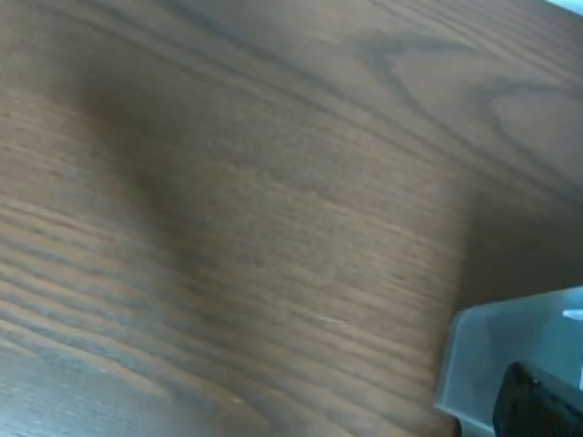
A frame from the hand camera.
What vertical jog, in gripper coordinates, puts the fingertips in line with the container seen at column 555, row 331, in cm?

Down 10.4 centimetres.

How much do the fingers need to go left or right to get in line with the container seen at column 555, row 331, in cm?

Right 16.1 centimetres.

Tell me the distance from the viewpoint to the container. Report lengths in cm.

26.7 centimetres.

